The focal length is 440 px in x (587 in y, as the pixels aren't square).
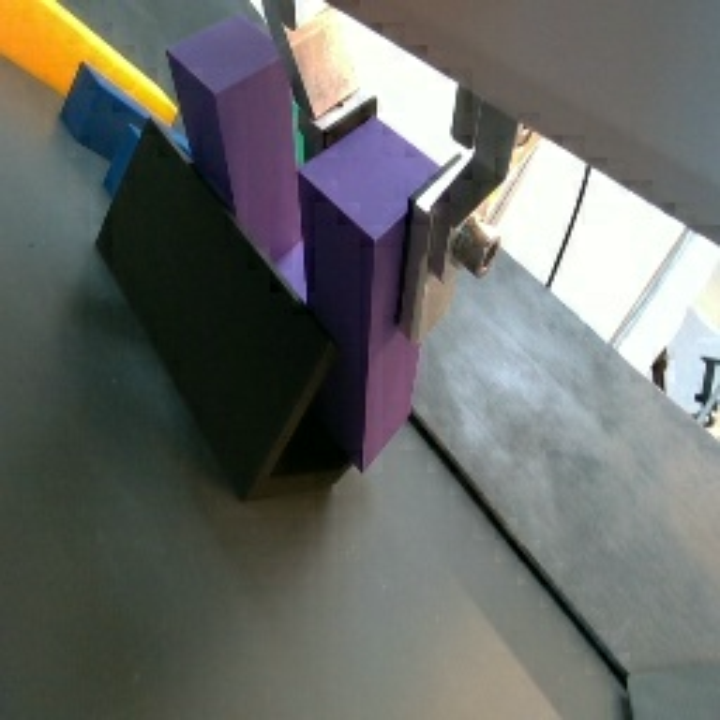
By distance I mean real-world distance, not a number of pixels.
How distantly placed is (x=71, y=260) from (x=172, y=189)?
0.144ft

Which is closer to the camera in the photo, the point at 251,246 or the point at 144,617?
the point at 144,617

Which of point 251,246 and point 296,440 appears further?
point 296,440

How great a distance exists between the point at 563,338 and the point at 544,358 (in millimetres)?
32

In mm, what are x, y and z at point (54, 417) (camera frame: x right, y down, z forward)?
(-75, 10, 110)

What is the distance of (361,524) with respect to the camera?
7.26 inches

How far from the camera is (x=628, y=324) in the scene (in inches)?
18.74

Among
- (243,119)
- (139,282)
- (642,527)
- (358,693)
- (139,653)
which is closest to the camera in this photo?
(139,653)

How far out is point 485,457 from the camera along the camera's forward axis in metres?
0.34

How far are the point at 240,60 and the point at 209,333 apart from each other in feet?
0.23

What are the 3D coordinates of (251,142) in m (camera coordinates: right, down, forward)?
(-0.035, -0.058, 0.153)

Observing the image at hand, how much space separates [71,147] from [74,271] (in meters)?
0.13

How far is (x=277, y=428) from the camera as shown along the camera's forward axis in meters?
0.14

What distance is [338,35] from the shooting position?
11.9 cm

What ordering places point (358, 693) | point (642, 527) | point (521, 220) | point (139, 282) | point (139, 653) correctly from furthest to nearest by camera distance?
point (521, 220) > point (642, 527) > point (139, 282) > point (358, 693) > point (139, 653)

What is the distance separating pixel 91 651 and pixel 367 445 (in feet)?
0.32

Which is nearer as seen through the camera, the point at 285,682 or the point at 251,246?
the point at 285,682

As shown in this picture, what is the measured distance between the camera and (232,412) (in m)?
0.15

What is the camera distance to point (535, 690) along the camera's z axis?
0.621 ft

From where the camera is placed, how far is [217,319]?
15.3 centimetres

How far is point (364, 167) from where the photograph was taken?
0.12 m

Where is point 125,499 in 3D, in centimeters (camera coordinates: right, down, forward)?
(-5.6, 2.5, 10.8)

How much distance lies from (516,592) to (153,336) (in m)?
0.23
